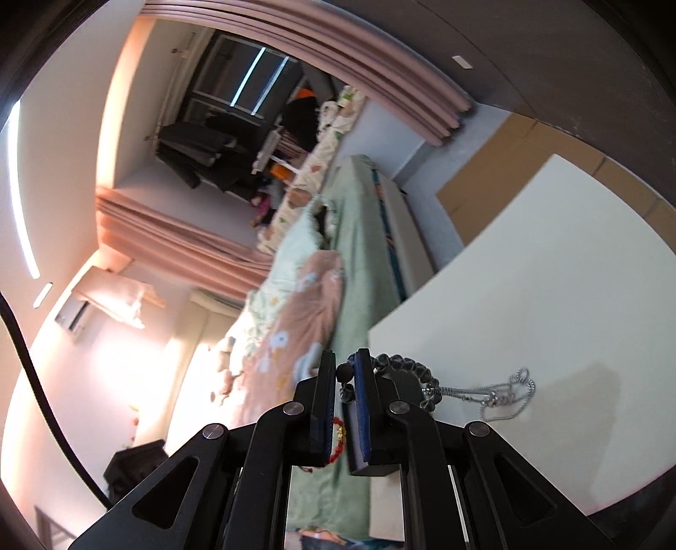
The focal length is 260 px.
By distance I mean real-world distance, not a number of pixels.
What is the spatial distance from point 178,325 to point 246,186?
4.917 ft

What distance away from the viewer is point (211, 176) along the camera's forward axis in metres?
1.90

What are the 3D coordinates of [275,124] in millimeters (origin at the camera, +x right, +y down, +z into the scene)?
(-659, -1666, 2173)

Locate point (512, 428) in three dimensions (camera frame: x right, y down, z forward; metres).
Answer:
(0.161, 0.129, 0.182)

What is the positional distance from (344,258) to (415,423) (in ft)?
2.44

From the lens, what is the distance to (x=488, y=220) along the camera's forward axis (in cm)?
88.7

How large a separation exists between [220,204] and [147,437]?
2.31m

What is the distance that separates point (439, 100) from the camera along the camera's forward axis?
1.16 metres

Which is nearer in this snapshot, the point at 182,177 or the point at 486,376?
the point at 486,376

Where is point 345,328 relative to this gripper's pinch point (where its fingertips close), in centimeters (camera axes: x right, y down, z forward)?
(0.9, 5.0, 46.6)

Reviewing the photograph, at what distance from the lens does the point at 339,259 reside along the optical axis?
0.82 m

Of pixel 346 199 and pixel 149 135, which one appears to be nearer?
pixel 346 199

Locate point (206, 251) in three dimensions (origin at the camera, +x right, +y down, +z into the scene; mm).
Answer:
(-1142, -340, 1992)

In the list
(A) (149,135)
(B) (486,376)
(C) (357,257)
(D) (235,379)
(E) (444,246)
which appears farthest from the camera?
(A) (149,135)

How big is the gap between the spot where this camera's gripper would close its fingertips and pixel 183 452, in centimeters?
8.9

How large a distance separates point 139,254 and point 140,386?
4.211 feet

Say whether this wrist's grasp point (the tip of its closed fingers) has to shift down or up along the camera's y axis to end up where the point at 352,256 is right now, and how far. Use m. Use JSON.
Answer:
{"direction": "up", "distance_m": 0.136}

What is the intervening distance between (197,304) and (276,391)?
232.9 centimetres

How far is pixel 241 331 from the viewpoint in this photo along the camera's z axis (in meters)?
1.59

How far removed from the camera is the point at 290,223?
1.97 meters

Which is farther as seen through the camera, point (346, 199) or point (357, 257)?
point (346, 199)

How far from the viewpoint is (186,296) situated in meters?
2.43

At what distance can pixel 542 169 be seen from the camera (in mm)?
240

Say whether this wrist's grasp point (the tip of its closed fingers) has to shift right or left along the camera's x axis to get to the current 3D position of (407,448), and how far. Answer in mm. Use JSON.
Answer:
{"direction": "right", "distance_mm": 17}

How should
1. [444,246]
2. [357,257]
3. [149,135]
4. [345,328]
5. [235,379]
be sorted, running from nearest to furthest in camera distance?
[345,328], [357,257], [444,246], [235,379], [149,135]

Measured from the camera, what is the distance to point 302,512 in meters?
0.39

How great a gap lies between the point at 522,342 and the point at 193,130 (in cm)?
271.6
